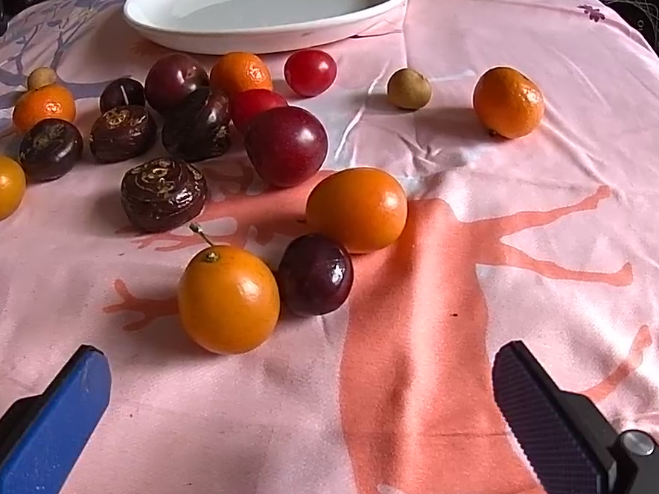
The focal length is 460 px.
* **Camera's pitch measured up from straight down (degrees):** 40
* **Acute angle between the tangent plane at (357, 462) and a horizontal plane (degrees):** 0
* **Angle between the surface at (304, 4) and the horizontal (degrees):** 1
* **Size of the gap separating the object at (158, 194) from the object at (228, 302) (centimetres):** 5.5
